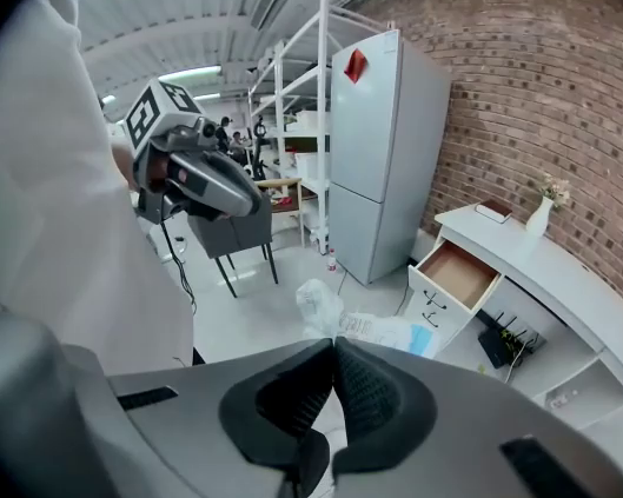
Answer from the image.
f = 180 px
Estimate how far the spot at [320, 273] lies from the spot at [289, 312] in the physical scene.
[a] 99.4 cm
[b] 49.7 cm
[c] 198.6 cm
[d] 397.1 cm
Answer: [b] 49.7 cm
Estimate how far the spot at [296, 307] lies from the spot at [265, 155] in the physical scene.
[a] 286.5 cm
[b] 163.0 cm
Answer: [a] 286.5 cm
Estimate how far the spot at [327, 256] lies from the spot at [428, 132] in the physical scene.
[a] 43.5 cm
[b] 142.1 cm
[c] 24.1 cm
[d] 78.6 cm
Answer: [b] 142.1 cm
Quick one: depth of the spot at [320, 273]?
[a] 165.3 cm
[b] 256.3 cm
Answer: [a] 165.3 cm
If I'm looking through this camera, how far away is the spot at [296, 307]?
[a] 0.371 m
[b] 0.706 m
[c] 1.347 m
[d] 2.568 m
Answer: [c] 1.347 m
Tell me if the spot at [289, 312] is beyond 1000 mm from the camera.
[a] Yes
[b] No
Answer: [a] Yes
